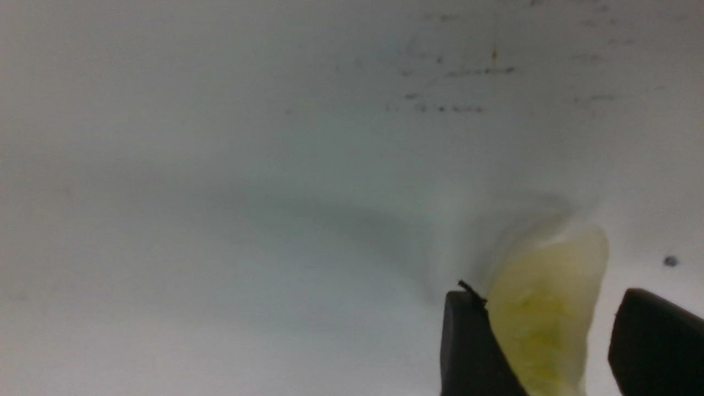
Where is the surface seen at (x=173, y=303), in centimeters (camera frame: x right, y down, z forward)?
(-4.6, 2.5, 12.7)

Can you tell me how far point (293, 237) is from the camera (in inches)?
4.96

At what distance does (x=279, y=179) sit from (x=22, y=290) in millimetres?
69

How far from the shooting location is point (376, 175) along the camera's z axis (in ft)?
0.408

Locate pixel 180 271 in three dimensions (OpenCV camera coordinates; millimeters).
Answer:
(-44, 17, 126)

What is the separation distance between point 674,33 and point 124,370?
0.164m

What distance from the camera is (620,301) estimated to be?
0.358 feet

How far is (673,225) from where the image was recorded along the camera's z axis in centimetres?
13.4

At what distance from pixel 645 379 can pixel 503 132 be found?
63 millimetres

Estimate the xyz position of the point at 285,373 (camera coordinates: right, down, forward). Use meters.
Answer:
(-0.019, 0.045, 0.134)

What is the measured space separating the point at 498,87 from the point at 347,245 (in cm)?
5.4

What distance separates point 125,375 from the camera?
130mm

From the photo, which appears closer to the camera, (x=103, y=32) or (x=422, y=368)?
(x=103, y=32)

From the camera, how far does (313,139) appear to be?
0.121 meters

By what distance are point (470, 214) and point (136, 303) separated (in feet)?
0.289

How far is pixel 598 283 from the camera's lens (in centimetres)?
13.6

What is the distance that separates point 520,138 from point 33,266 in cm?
12.5

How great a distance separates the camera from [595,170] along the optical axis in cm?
12.9

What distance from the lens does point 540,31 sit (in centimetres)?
12.1
